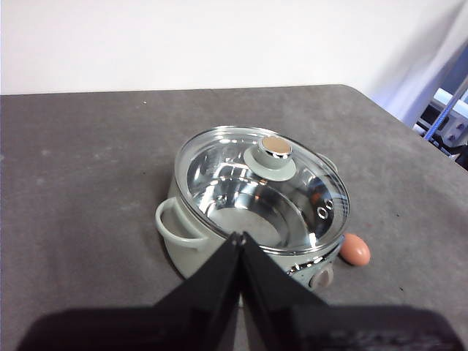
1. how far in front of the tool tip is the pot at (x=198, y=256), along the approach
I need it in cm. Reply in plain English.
The approach depth from the fingertips to the pot at (x=198, y=256) is about 21.3 centimeters.
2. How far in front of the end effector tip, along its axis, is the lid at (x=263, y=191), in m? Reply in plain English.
Along the tool axis, the lid at (x=263, y=191) sits beyond the tool tip by 0.395 meters.
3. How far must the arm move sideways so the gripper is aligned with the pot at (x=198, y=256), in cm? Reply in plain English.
The sideways correction needed to align the end effector with the pot at (x=198, y=256) is 4.7 centimeters to the left.
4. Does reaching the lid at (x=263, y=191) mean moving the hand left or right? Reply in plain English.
Measured against the claw, the lid at (x=263, y=191) lies right.
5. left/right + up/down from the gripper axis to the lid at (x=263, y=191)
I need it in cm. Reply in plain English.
The sideways and vertical offset from the gripper's axis to the lid at (x=263, y=191) is 4.1 centimeters to the right and 14.6 centimeters down.
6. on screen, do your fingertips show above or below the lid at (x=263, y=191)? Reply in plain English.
In the picture, the fingertips are below the lid at (x=263, y=191).
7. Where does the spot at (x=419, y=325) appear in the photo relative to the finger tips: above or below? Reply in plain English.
In the photo, the spot at (x=419, y=325) is below the finger tips.
